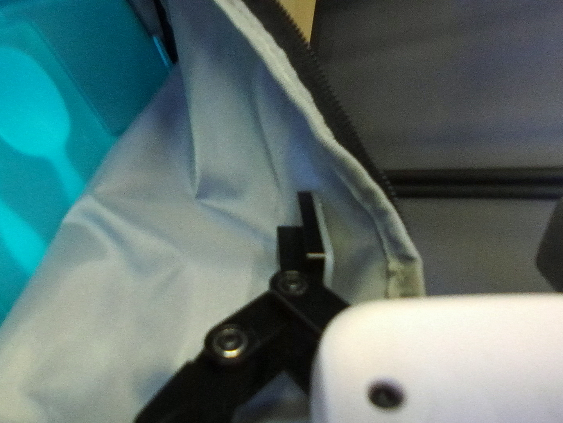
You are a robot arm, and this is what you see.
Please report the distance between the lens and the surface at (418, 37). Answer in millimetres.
about 642 millimetres

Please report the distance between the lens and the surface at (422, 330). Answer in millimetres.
about 74 millimetres

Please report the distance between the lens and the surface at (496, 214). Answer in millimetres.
about 601 millimetres

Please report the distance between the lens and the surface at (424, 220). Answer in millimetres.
about 646 millimetres

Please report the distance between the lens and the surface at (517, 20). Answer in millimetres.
about 577 millimetres

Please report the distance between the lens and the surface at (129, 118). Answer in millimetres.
about 234 millimetres

